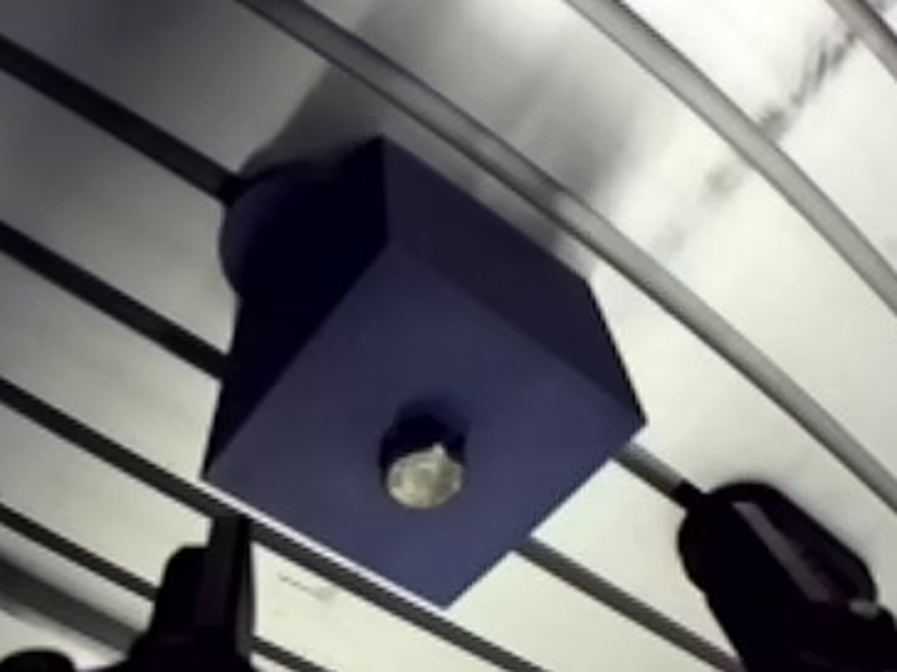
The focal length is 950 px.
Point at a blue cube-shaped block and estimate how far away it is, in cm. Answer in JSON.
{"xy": [413, 312], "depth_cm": 19.5}
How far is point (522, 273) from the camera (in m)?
0.23
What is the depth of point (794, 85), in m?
0.22
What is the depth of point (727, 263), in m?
0.26
